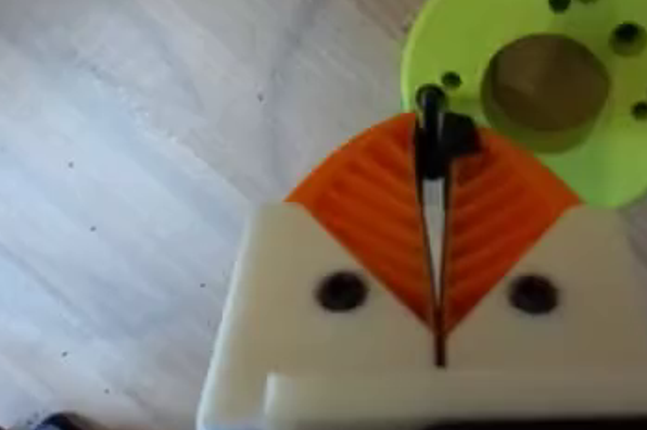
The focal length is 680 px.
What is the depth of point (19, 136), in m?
0.281
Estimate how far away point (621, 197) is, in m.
0.216
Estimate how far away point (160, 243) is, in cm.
28.5
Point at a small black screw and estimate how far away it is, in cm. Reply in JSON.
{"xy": [343, 291], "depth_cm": 14.6}
